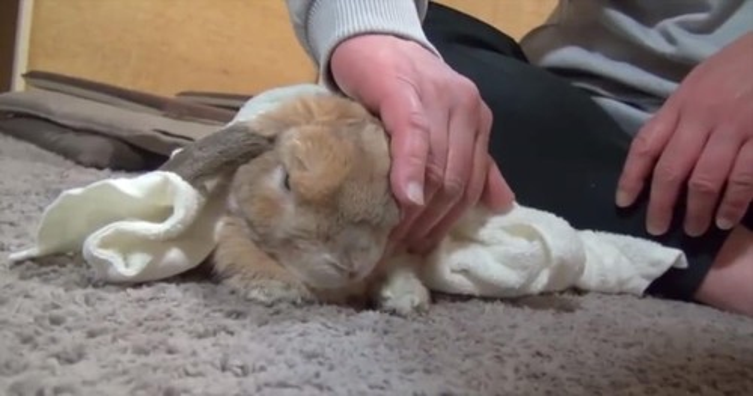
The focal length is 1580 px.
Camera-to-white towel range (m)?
1.054m.
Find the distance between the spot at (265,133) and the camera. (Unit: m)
1.008m.
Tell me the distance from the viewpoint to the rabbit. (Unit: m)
0.951m.
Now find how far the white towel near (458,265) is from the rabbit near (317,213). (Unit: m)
0.141m.
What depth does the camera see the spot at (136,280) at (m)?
0.980m.
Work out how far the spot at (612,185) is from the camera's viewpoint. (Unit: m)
1.233m.
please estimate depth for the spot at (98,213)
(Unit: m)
1.009m.
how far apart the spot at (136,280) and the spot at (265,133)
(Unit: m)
0.125m.
